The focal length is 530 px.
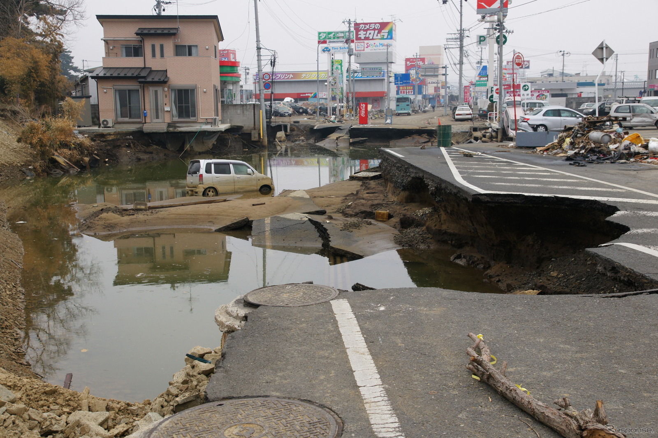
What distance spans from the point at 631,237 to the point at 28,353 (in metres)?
7.93

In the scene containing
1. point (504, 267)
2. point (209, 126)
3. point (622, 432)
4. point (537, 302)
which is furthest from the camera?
point (209, 126)

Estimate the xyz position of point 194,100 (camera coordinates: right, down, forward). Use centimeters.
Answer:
(-1014, -897, 4038)

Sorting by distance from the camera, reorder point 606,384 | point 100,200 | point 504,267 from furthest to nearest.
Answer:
point 100,200 → point 504,267 → point 606,384

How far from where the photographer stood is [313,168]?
30172 mm

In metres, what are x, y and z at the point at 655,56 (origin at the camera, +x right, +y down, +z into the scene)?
(45.09, -22.50, 73.88)

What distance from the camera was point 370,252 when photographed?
1195 centimetres

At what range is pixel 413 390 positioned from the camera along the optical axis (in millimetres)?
3559

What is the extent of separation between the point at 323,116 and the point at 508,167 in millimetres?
56437

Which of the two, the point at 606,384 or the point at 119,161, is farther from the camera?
the point at 119,161

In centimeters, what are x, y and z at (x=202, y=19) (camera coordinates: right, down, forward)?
(-961, -1514, 4050)

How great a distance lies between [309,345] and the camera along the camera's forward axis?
433 cm

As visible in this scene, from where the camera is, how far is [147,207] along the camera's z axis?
1639 cm

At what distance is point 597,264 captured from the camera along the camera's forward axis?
6344mm

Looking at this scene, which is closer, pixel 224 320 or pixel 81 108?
pixel 224 320

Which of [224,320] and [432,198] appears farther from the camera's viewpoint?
[432,198]

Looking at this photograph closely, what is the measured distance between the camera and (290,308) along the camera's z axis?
204 inches

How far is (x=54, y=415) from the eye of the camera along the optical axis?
4.64 metres

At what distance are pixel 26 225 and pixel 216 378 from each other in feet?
45.6

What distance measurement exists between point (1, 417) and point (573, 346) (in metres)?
4.47

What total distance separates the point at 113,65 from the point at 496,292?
38.8 meters

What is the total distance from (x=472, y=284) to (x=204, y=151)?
32998 mm

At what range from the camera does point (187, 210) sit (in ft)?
51.8
